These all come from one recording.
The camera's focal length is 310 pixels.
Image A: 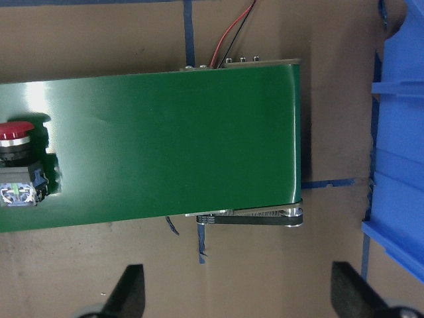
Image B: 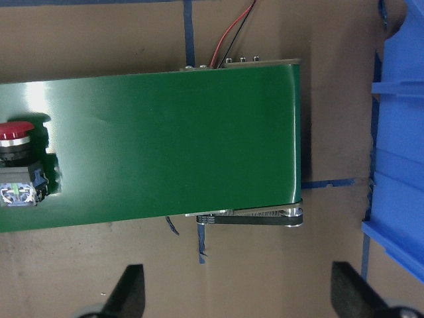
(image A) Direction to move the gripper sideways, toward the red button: left.
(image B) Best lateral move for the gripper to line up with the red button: left.
